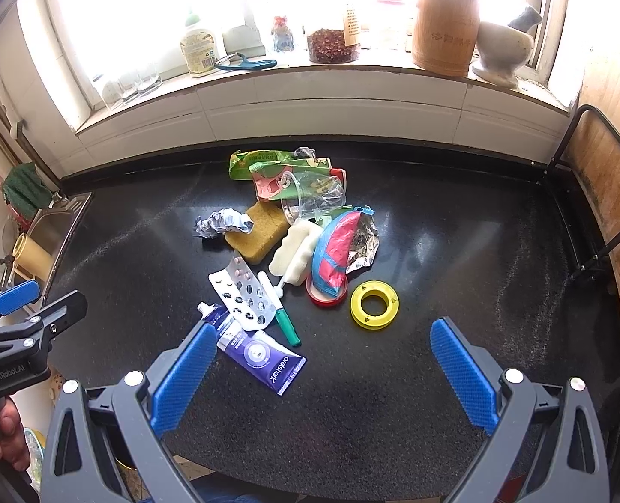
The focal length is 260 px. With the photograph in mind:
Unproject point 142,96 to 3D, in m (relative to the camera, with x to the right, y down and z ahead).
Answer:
(-0.353, -0.320, 0.393)

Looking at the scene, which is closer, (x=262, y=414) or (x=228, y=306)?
(x=262, y=414)

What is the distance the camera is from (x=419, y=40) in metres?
0.25

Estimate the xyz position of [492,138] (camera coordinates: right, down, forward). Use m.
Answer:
(0.315, -0.199, 0.347)

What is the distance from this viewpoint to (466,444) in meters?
0.20

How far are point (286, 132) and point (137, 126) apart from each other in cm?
33.8

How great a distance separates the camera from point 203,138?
46.4 cm

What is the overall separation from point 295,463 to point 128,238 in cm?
47.4

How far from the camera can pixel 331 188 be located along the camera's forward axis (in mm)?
334

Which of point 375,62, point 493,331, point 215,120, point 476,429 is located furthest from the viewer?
point 215,120

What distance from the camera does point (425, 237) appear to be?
34.8cm

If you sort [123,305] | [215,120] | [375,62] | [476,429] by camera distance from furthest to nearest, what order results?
[215,120] > [123,305] > [375,62] > [476,429]

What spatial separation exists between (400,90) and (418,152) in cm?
11.9

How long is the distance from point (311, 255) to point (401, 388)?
0.627 ft

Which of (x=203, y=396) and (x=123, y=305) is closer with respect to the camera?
(x=203, y=396)

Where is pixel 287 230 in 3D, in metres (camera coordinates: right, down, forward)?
(-0.031, -0.028, 0.363)

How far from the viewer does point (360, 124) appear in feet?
1.30

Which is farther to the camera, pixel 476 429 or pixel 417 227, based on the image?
pixel 417 227

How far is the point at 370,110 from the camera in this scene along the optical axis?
0.37 meters

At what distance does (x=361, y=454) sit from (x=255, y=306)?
22.3 cm

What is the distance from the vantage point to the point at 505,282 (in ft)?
0.96

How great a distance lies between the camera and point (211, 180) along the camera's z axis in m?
0.47

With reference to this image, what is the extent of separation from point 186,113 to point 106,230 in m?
0.31
